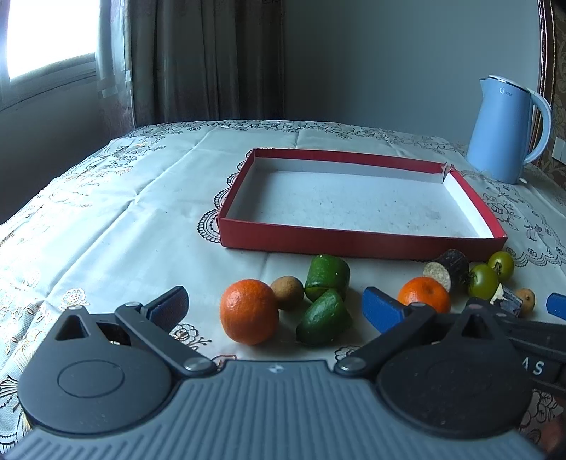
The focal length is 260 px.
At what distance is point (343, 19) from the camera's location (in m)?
0.94

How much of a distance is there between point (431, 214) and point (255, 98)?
110.4 cm

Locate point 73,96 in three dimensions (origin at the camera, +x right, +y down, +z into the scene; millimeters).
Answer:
(-663, -421, 593)

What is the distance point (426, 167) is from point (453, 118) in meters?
0.91

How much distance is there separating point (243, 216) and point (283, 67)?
3.962 feet

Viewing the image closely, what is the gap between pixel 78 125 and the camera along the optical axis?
25.29 inches

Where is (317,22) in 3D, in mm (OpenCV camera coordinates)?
(197, -987, 996)

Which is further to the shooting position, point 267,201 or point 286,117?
point 286,117

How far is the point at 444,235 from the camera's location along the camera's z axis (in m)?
0.27

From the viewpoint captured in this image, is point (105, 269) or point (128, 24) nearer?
point (105, 269)

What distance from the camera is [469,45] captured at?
28.42 inches

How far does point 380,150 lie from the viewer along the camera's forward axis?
0.49m

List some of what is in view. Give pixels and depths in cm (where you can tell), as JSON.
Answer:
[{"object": "empty red tray", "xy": [353, 244], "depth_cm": 22.7}, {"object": "small brown fruit", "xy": [287, 293], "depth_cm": 18.4}, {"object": "blue kettle", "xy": [505, 129]}]

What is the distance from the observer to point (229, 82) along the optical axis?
932mm

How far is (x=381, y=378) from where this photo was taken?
0.171ft

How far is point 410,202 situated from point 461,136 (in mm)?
1014

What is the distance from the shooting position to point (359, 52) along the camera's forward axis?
997 millimetres

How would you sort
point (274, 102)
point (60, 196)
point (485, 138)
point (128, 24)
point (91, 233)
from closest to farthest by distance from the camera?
point (91, 233) → point (60, 196) → point (485, 138) → point (128, 24) → point (274, 102)
